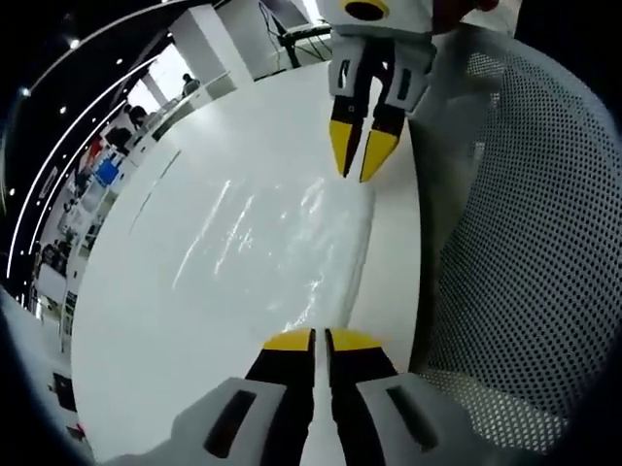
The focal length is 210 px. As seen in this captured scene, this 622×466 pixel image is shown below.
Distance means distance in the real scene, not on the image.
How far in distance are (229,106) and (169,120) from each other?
8.322ft

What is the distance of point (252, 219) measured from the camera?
21.8cm

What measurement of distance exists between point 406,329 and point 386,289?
0.033m

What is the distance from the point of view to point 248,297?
171 mm

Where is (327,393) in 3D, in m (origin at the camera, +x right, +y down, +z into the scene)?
(0.007, 0.111, 0.113)

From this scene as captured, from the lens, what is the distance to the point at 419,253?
0.475ft

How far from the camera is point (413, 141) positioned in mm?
215

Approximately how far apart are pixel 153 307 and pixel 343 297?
257 mm

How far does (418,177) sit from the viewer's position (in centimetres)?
19.2

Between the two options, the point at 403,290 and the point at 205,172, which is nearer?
the point at 403,290

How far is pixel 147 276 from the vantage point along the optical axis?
0.788 ft

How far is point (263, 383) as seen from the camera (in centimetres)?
5.6

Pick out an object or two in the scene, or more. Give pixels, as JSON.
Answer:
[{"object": "white table", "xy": [146, 369]}, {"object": "clear bag", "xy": [282, 248]}]

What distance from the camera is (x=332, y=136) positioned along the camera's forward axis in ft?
0.537

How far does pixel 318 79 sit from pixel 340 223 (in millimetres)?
470

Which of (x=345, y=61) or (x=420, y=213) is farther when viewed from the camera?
(x=420, y=213)

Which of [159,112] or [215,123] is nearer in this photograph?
[215,123]

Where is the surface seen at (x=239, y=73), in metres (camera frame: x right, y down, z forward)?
(-1.510, -3.173, 2.902)
